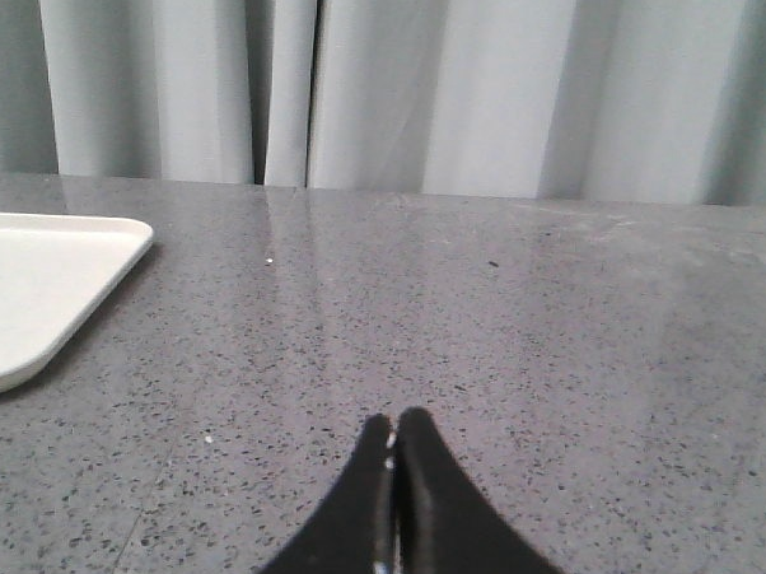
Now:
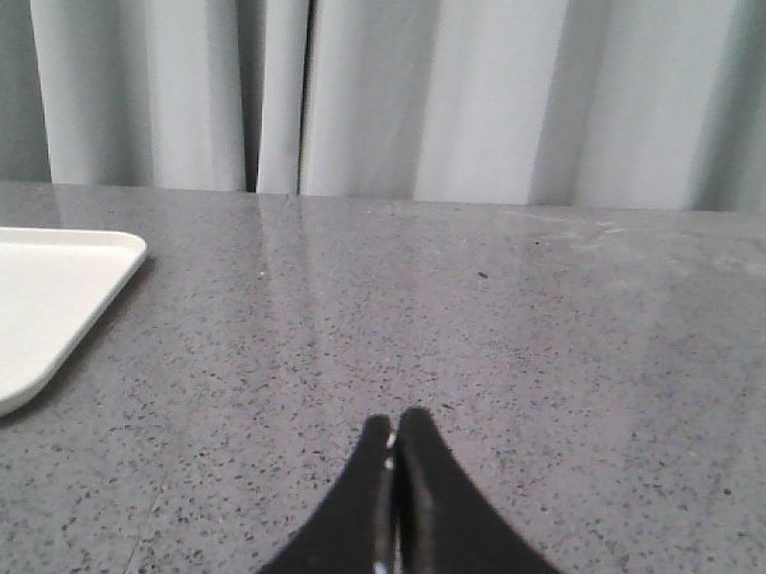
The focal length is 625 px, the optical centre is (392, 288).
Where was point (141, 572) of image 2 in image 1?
[144, 542]
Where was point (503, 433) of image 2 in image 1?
[517, 414]
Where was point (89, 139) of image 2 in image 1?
[97, 131]
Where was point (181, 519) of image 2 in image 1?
[186, 492]
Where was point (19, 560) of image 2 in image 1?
[18, 529]
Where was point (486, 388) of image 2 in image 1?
[499, 371]
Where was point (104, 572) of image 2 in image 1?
[106, 542]
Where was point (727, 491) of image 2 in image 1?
[752, 473]
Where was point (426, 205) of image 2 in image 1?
[435, 198]
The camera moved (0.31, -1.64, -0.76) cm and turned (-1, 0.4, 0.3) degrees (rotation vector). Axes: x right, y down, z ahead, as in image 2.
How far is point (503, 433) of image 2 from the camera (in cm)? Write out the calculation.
In image 1: (517, 414)
Lens distortion: small
With the camera's turn undone = (517, 414) rotated by (1, -0.4, -0.3) degrees = (513, 402)
Disparity in y = 402 − 433 = -31 px
Pixels from centre = 402 − 288 = 114 px
Depth = (focal length × move down − pixels from centre × move ahead) ÷ disparity = (625 × (-1.64) − 114 × (-0.76)) ÷ (-31) = (-1025 − (-86.64)) ÷ (-31) = -938.36 ÷ (-31) = 30.3 cm
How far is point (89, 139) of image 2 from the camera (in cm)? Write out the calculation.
In image 1: (97, 131)
Lens distortion: small
With the camera's turn undone = (97, 131) rotated by (1, -0.4, -0.3) degrees = (89, 120)
Disparity in y = 120 − 139 = -19 px
Pixels from centre = 120 − 288 = -168 px
Depth = (focal length × move down − pixels from centre × move ahead) ÷ disparity = (625 × (-1.64) − (-168) × (-0.76)) ÷ (-19) = (-1025 − 127.68) ÷ (-19) = -1152.68 ÷ (-19) = 60.7 cm
